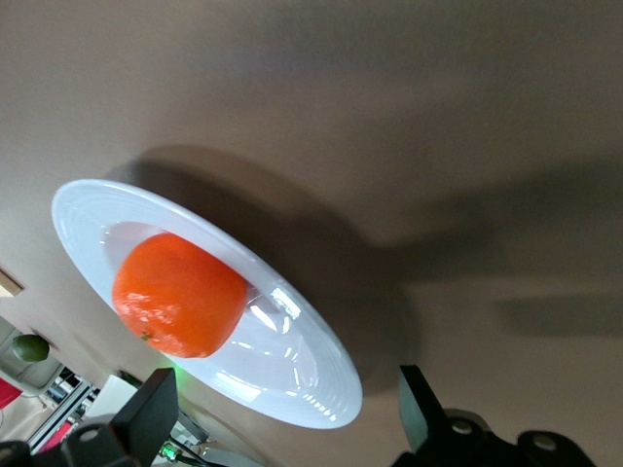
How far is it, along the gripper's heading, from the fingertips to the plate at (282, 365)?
Roughly 9.5 cm ahead of the tips.

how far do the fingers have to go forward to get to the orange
Approx. 3.2 cm.

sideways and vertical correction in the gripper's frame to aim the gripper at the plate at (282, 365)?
It's 1.0 cm left and 4.3 cm down in the gripper's frame.

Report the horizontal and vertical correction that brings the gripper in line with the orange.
5.7 cm left and 2.3 cm up.

